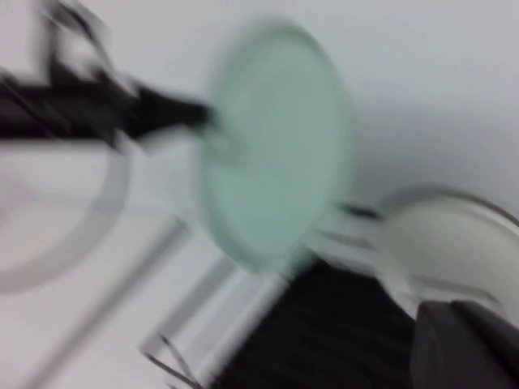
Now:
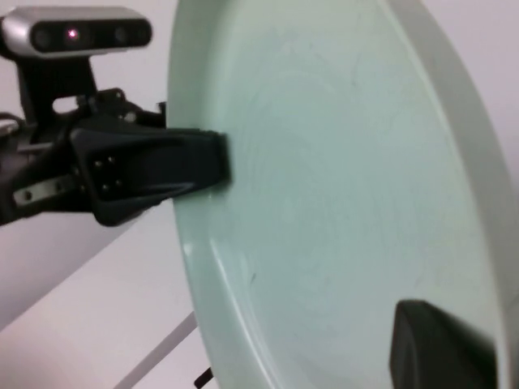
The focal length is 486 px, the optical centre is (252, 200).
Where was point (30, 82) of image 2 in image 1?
moved
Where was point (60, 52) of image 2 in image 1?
moved
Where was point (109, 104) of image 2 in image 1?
moved
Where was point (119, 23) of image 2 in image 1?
moved
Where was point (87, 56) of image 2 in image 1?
moved
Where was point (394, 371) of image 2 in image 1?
on the gripper
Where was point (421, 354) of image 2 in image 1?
on the gripper
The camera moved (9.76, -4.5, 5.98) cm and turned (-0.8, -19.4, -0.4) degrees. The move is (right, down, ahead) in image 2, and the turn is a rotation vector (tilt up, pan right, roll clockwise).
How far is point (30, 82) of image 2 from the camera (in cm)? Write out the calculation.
Match in image 1: it moved, so can't triangulate
Estimated depth ~ 22.8 cm
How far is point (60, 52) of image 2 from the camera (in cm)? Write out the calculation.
Match in image 1: it moved, so can't triangulate
Estimated depth ~ 21.9 cm
